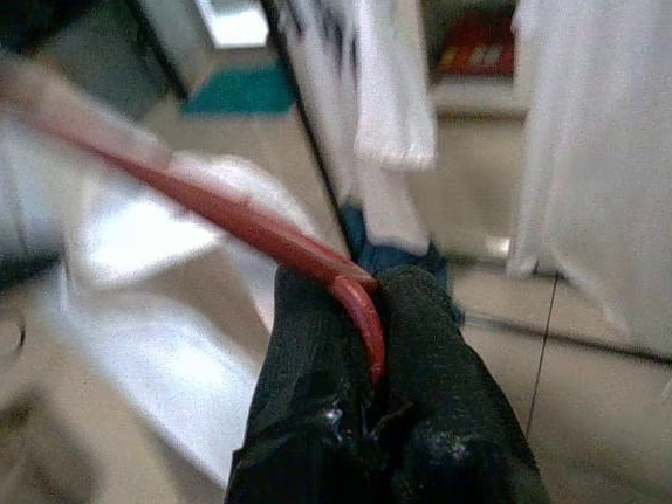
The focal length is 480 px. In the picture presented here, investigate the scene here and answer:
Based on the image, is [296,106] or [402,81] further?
[296,106]

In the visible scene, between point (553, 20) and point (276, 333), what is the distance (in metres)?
0.682

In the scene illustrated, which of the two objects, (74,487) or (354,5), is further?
(74,487)

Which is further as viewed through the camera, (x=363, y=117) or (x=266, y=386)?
(x=363, y=117)

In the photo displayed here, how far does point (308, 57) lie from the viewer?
723mm

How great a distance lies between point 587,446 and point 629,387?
0.128 m

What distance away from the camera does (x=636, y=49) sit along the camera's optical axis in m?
0.544

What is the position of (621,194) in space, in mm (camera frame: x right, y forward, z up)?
(410, 683, 83)

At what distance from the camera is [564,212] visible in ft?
2.661

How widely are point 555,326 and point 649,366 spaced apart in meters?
0.160

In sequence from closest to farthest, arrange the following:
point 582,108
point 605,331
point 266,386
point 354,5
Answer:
point 266,386, point 354,5, point 582,108, point 605,331

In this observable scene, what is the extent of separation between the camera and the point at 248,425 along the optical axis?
63 millimetres

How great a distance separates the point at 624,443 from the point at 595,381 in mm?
104

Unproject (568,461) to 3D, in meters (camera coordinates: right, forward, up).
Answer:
(0.396, 0.822, -0.357)

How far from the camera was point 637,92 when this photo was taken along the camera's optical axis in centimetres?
57.1

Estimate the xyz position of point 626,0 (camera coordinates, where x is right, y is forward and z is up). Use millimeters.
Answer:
(325, 524, 282)

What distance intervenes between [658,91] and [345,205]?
57.6 centimetres

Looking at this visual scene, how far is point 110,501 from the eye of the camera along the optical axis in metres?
0.916

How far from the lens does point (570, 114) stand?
67.4cm

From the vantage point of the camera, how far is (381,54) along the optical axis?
50.1cm

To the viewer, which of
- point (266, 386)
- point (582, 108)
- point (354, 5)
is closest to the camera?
point (266, 386)

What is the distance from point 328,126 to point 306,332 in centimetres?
78.4

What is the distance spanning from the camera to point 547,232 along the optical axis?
87.1cm
